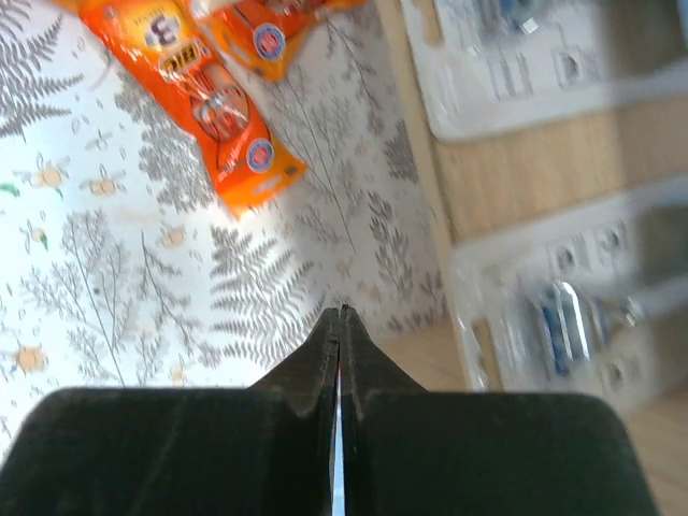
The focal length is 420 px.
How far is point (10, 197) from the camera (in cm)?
29.4
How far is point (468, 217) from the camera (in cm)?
16.9
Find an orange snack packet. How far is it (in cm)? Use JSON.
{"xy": [154, 37], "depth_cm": 29.0}
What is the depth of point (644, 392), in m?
0.203
